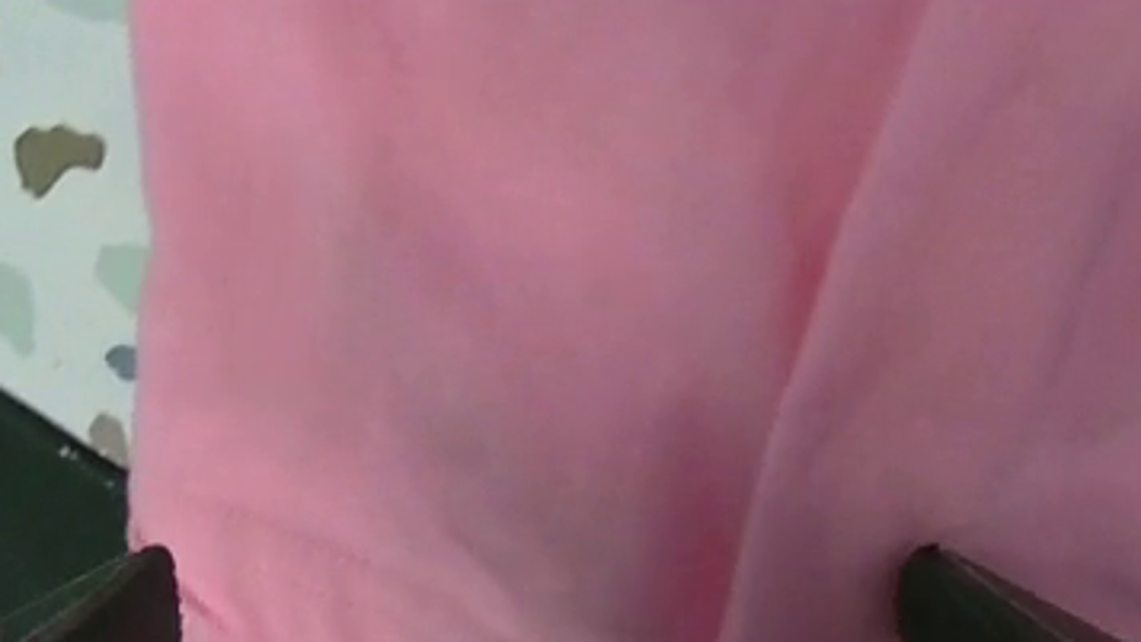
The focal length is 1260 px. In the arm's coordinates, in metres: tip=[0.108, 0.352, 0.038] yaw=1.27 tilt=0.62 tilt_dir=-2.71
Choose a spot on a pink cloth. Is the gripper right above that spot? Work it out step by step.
Pink cloth: at (775, 116)
Going straight down, the gripper lands at: (585, 530)
Gap right in the image ≈ 0.019 m
Gap up in the image ≈ 0.053 m
Image right, in the arm's axes = (cos(yaw), sin(yaw)) = (cos(1.27), sin(1.27)) = (0.296, 0.955)
Image up, in the arm's axes = (-sin(yaw), cos(yaw)) = (-0.955, 0.296)
Move = gap right · image right + gap up · image up = 0.019 · (0.296, 0.955) + 0.053 · (-0.955, 0.296) = (-0.045, 0.034) m
Goal = tip + move = (0.108, 0.352) + (-0.045, 0.034) = (0.063, 0.386) m
Distance to move = √((-0.045)² + 0.034²) = 0.056 m
Lined up (within 0.02 m)? 0.056 ≥ 0.02, so no
